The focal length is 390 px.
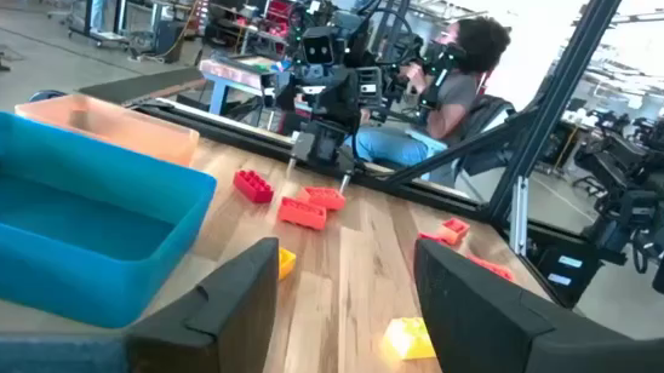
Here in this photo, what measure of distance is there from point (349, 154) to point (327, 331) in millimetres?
467

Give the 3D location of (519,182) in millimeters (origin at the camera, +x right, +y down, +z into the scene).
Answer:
(348, -8, 743)

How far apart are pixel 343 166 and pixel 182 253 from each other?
0.43m

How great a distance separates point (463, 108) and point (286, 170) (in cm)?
130.8

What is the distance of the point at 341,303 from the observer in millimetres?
404

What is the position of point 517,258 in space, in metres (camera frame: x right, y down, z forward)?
(0.314, 0.122, 0.672)

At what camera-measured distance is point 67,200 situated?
1.344ft

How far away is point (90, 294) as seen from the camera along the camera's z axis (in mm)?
263

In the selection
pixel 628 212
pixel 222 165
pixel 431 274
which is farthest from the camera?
pixel 628 212

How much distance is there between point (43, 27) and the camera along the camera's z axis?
514.3cm

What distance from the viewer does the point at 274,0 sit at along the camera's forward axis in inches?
166.25

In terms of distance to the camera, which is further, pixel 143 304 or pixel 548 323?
pixel 143 304

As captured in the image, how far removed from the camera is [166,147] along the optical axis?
57.4cm

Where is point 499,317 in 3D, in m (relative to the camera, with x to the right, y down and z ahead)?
(0.028, 0.022, 0.066)

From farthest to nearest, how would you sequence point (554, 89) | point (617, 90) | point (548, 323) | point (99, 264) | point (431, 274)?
point (617, 90), point (554, 89), point (99, 264), point (431, 274), point (548, 323)

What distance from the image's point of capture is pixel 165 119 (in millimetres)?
741

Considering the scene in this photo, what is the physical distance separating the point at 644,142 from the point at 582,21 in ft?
1.06

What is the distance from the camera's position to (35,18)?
524.8 centimetres

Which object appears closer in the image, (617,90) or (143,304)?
(143,304)

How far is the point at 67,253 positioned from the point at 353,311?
25.9 cm

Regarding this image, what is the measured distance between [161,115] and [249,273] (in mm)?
753

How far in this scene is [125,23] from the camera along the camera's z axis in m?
4.69
